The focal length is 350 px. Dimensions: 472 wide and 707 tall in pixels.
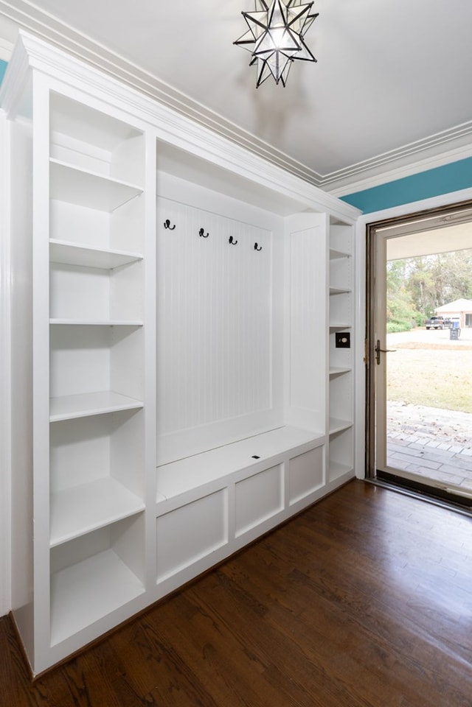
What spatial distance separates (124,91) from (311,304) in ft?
6.24

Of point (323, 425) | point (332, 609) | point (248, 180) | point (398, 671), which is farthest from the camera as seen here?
point (323, 425)

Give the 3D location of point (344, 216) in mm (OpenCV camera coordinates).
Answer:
(933, -1174, 3023)

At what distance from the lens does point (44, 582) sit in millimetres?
1379

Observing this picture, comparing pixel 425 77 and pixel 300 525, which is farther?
pixel 300 525

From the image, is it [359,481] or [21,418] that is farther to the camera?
[359,481]

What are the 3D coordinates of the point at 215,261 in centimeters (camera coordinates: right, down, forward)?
(-14, -65, 249)

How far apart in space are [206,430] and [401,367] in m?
1.83

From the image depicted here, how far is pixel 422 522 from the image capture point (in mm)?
2488

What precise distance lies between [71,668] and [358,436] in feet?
8.51

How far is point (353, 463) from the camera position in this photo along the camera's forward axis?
10.6 ft

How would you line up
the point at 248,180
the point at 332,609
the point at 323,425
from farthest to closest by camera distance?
the point at 323,425 > the point at 248,180 > the point at 332,609

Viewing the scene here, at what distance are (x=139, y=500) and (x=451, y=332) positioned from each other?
8.54ft

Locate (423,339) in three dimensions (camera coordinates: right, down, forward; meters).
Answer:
(1.57, -0.11, 2.95)

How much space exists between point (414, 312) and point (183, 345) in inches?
79.0

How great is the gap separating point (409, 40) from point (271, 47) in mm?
817

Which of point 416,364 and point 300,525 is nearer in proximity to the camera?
point 300,525

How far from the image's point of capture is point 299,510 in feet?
8.46

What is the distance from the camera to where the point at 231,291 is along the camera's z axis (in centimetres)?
260

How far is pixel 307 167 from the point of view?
2.93 meters

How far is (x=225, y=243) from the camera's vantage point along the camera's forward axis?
255cm

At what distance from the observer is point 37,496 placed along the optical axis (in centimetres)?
136

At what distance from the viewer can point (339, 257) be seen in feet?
10.5
